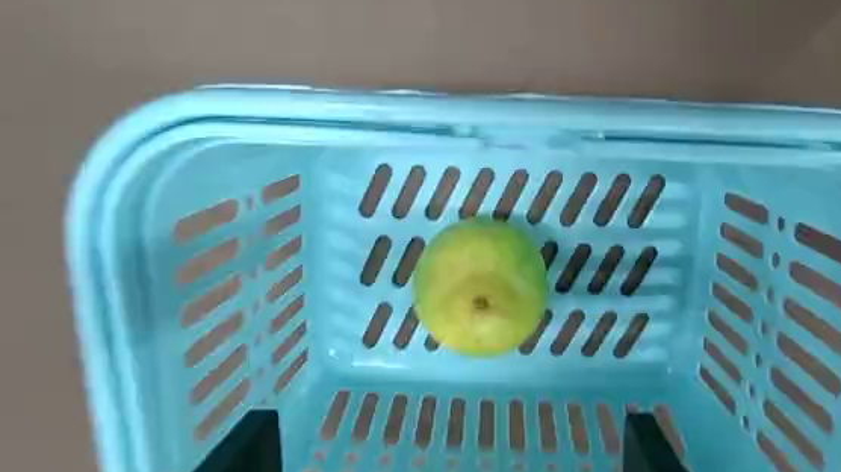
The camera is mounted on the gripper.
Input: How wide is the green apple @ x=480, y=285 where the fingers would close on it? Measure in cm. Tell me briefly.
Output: Width-wise, the green apple @ x=480, y=285 comes in at 7.8 centimeters.
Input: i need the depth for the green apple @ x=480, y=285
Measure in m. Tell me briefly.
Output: The green apple @ x=480, y=285 lies at roughly 0.326 meters from the camera.
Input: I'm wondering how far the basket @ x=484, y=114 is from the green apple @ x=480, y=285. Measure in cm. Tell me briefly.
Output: Measured in 3D, the distance from the green apple @ x=480, y=285 to the basket @ x=484, y=114 is 15.0 centimeters.
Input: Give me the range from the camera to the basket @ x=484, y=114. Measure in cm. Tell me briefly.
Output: The basket @ x=484, y=114 lies at roughly 19.3 centimeters from the camera.
